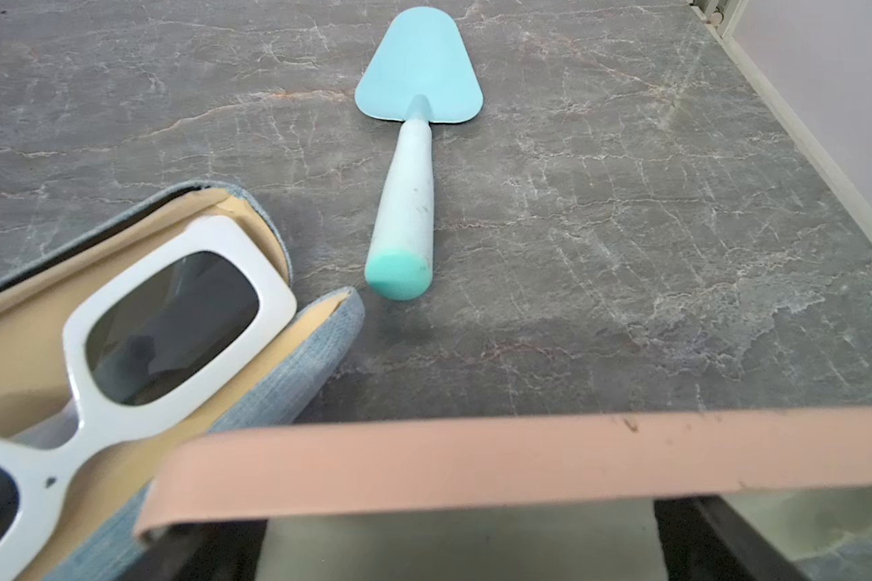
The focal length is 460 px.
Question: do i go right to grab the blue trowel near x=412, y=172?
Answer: no

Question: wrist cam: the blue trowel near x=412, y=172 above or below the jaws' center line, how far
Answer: up by 0.019 metres

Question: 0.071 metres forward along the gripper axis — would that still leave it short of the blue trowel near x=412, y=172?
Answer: yes

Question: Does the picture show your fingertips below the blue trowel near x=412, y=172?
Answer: yes

